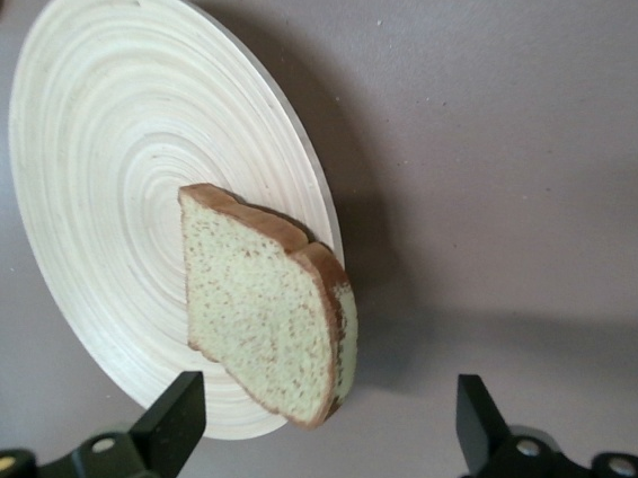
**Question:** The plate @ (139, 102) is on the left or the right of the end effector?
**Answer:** Going by the photo, left.

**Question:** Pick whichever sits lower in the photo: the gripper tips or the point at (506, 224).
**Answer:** The gripper tips are lower in the photo.

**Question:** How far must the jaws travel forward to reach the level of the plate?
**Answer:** 14.3 centimeters along the approach axis.

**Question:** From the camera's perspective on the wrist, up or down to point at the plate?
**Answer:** In the picture, up.

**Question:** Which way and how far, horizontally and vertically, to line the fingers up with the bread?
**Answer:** Roughly 3.7 centimeters left and 0.8 centimeters up.

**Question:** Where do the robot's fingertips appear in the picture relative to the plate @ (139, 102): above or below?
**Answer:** In the picture, the robot's fingertips are below the plate @ (139, 102).

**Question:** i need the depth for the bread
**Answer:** It's roughly 23.1 centimeters from the lens.

